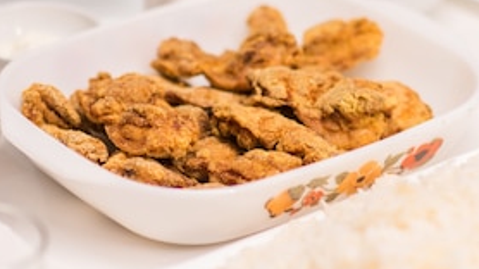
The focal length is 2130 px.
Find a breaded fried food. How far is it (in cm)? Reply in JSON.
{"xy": [340, 104], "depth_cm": 118.0}
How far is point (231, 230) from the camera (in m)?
1.135
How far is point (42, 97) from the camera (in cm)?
119.2
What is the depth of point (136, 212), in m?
1.125
